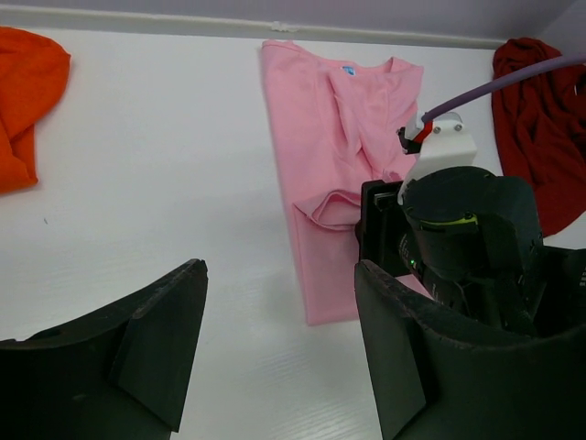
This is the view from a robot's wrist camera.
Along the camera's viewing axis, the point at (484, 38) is 694 mm out.
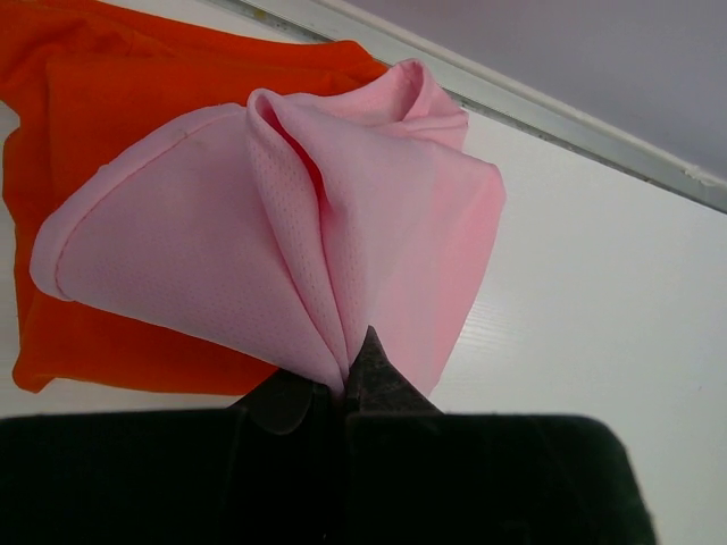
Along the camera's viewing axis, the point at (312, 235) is 113 mm out.
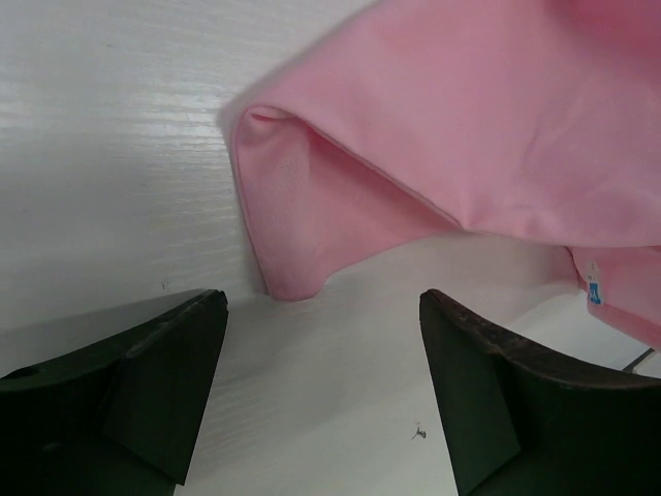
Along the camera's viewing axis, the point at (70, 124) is 114 mm out.
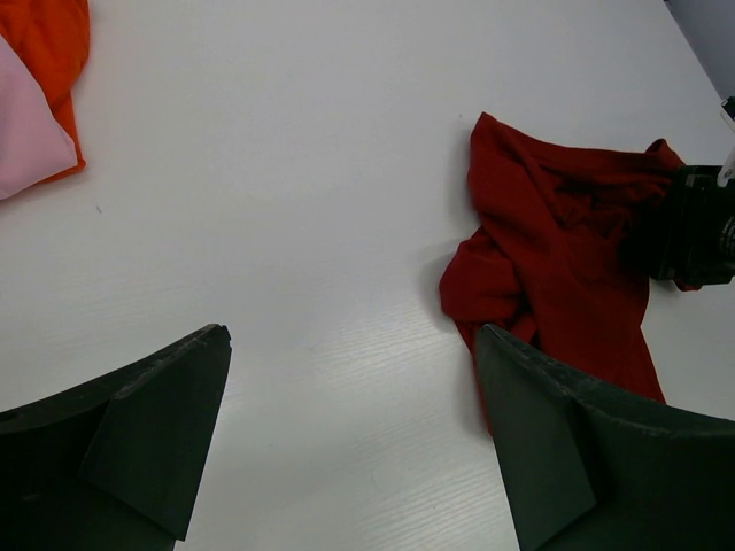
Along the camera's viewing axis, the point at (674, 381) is 456 mm out.
